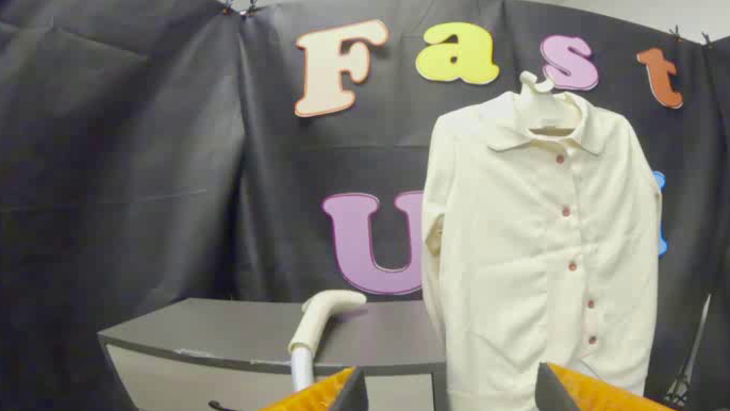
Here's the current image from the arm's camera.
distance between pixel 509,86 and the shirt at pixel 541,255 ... 590 mm
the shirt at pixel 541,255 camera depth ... 472 mm
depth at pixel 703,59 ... 729 mm
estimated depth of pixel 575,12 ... 829 mm
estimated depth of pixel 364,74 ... 857 mm
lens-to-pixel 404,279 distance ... 863 mm
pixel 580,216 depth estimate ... 477 mm
